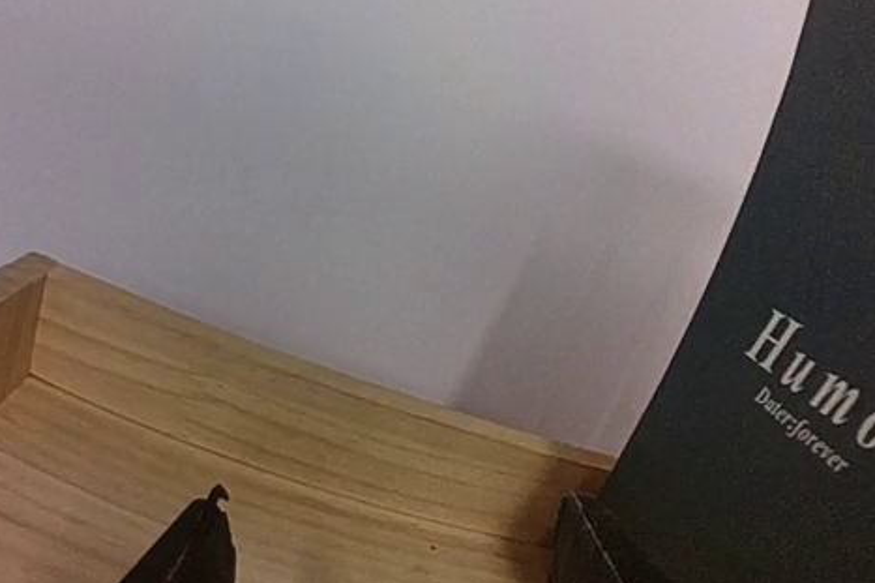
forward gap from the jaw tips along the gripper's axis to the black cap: no black cap in this image
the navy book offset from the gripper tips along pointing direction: 5.2 centimetres
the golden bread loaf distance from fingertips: not visible
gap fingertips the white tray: not in frame
